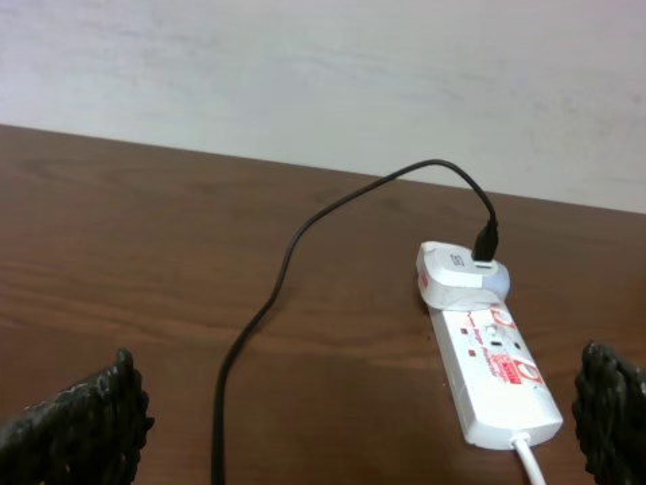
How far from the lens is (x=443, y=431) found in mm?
278

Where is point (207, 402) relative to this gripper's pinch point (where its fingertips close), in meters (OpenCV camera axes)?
(-0.079, 0.068, 0.191)

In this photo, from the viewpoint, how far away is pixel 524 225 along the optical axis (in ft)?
1.770

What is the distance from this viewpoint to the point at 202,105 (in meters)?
0.572

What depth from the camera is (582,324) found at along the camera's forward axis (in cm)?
38.2

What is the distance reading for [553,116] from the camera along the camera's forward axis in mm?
559

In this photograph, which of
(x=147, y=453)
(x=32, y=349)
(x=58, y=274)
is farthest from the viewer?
(x=58, y=274)

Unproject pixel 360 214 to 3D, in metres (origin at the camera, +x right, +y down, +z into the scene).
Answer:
(0.045, -0.033, 0.522)

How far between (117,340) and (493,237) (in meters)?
0.293

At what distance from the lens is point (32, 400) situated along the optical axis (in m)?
0.278

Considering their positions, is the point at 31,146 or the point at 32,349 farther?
the point at 31,146

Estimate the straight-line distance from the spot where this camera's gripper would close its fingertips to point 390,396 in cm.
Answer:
22.0

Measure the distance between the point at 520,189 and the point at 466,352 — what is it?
0.390 m

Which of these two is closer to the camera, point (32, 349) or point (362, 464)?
point (362, 464)

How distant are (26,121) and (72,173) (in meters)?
0.122

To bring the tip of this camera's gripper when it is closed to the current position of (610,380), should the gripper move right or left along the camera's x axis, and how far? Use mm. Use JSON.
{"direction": "right", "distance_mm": 47}

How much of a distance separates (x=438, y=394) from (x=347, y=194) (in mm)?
317

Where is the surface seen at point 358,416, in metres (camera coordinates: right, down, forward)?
(0.024, 0.113, 0.283)

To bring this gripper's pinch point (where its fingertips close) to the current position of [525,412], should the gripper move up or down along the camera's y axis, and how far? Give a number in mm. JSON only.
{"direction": "down", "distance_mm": 73}

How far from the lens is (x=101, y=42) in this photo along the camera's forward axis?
1.767 feet

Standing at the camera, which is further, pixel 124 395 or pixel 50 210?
pixel 50 210

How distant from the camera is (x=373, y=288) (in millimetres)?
402

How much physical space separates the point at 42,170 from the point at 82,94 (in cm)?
10.9

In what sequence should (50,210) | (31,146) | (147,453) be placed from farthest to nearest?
(31,146) > (50,210) > (147,453)

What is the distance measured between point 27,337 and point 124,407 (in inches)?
11.34

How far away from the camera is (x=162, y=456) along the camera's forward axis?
25.3cm

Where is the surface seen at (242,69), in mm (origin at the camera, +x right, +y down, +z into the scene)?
(-98, -214, 547)
